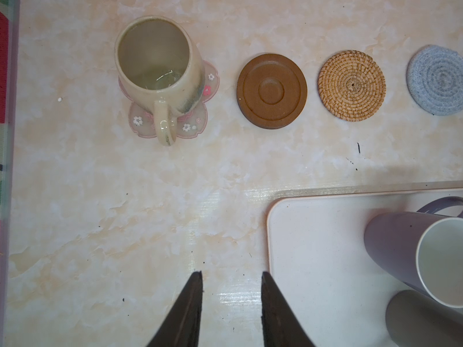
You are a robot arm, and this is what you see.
Prompt: Lateral shift needed to align the end effector with the lavender mug?
(1) right 11 inches
(2) left 11 inches
Response: 1

Prompt: If I want the fingers aimed exactly at the beige cup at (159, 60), how do I shift them without going forward?
(1) right 4 inches; up 4 inches
(2) left 4 inches; down 4 inches
(3) right 4 inches; down 4 inches
(4) left 4 inches; up 4 inches
Response: 4

Prompt: Up or down from the gripper's aim in the wrist cam: how far to the tray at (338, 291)?
(1) down 7 inches
(2) up 7 inches
Response: 1

Prompt: how far do the fingers have to go forward to get to the pink flower coaster at (192, 122)
(1) 6 inches
(2) 15 inches
(3) 9 inches
(4) 4 inches
Response: 3

